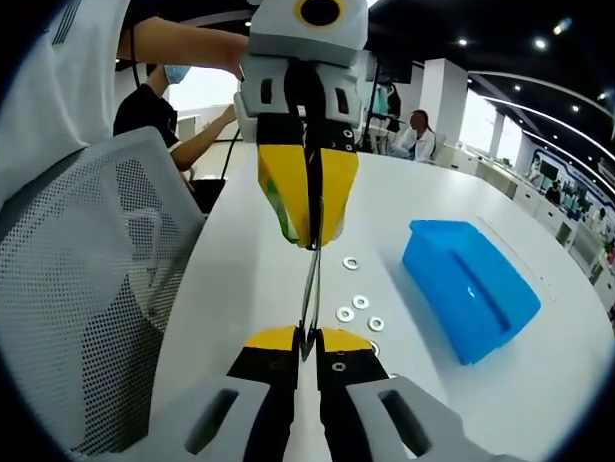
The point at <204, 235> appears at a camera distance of 25 cm.
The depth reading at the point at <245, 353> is 7 cm.
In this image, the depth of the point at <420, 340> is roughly 15 cm.
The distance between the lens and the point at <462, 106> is 279 cm.
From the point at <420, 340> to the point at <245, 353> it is 16 cm.
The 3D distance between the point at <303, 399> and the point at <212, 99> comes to 461 cm.
